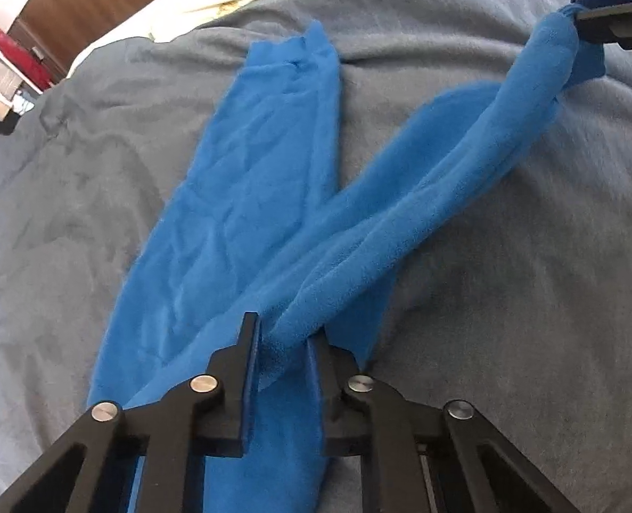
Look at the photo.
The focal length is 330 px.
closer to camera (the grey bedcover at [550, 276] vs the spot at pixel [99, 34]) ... The grey bedcover at [550, 276].
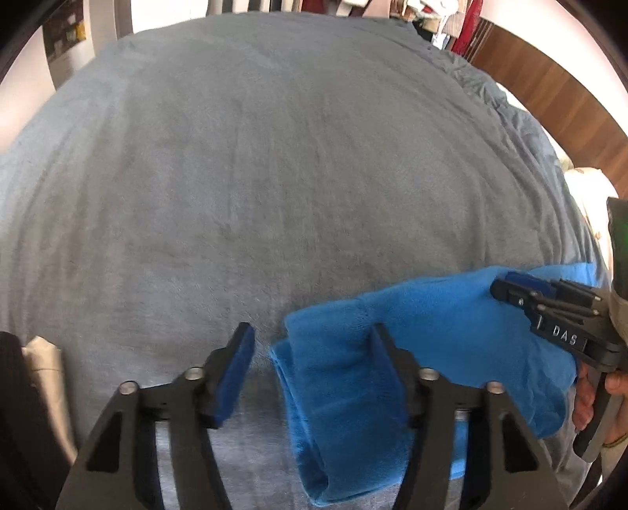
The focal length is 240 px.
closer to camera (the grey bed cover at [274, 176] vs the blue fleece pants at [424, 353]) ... The blue fleece pants.
